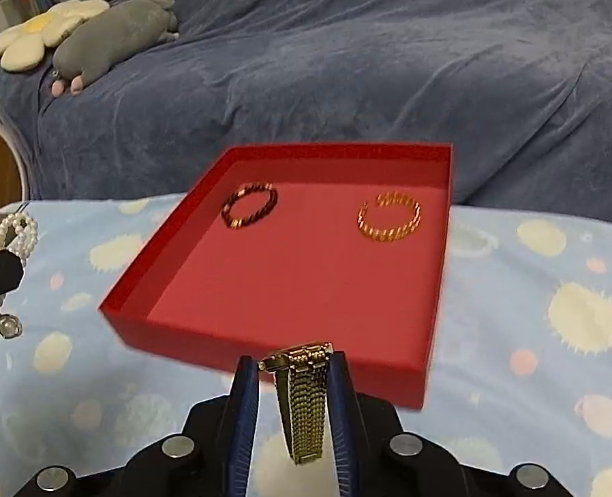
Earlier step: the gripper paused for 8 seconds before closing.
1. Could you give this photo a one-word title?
Jewelry
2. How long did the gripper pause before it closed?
It paused for 8 seconds before closing.
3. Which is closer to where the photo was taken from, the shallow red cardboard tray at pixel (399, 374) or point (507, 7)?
The shallow red cardboard tray at pixel (399, 374).
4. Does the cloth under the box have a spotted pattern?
Yes, it has spots.
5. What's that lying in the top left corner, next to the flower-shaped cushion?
A gray plush toy
